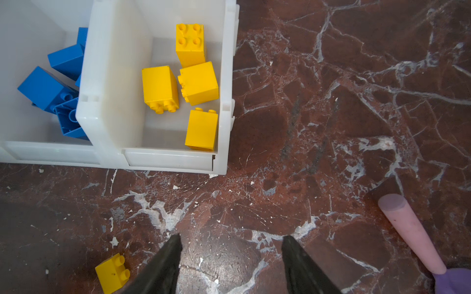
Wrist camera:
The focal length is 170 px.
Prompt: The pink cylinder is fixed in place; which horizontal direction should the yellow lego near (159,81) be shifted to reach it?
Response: Right

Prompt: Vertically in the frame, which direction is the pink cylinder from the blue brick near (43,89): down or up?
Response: Down

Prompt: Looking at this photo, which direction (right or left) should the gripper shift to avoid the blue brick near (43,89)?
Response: Right

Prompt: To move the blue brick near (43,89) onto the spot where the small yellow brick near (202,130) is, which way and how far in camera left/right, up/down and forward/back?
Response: Right: 171 mm / down: 41 mm / forward: 7 mm

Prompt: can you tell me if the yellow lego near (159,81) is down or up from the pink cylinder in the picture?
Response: Up

